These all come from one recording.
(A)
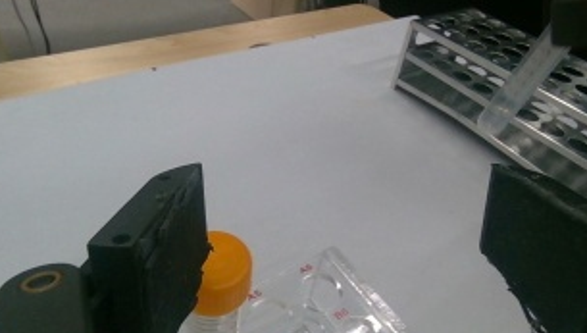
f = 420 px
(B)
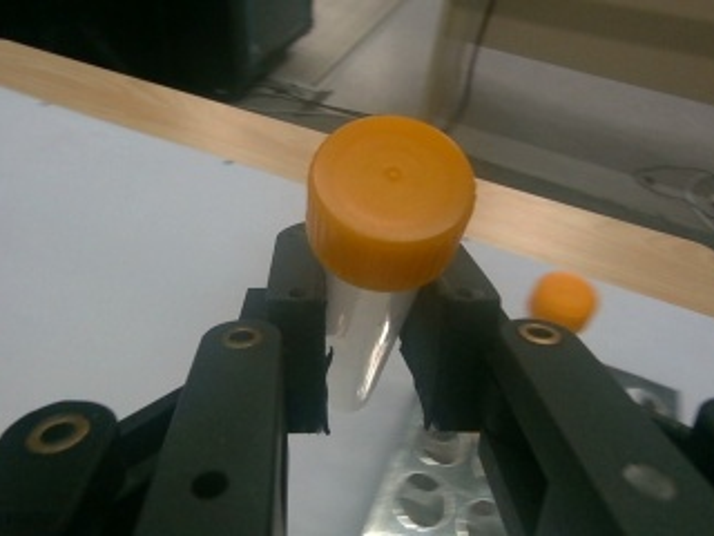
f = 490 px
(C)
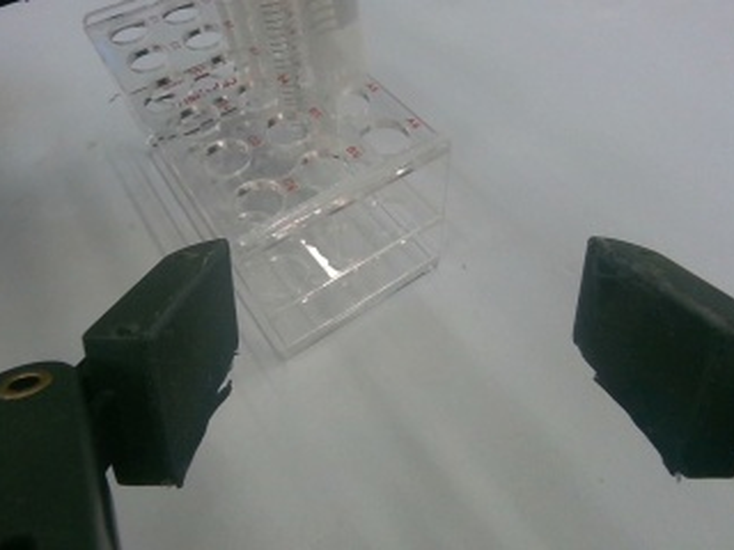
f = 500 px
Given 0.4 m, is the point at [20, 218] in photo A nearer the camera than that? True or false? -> true
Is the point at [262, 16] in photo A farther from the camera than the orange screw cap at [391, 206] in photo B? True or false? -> true
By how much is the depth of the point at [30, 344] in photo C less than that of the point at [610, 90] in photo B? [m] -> 1.810 m
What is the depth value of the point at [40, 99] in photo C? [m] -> 0.302 m
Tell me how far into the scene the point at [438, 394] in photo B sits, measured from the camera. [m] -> 0.082 m
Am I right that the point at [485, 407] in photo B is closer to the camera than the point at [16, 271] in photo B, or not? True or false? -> true
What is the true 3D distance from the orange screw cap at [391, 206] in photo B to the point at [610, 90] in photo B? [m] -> 2.316 m
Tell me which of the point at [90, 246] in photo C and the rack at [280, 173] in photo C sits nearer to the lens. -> the rack at [280, 173] in photo C
